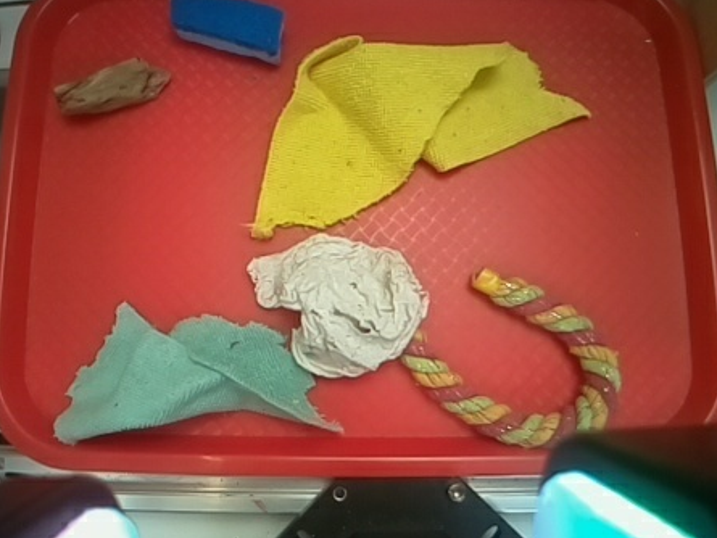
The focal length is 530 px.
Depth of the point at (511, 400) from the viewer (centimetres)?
28.8 cm
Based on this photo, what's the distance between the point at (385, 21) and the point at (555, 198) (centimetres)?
14.4 cm
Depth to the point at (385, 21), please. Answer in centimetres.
31.9 cm
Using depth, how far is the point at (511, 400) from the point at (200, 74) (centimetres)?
25.5 cm
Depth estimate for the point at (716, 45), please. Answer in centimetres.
30.5 cm
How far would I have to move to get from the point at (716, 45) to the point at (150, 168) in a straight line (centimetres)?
33.5 cm
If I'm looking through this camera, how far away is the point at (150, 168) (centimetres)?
29.8 cm
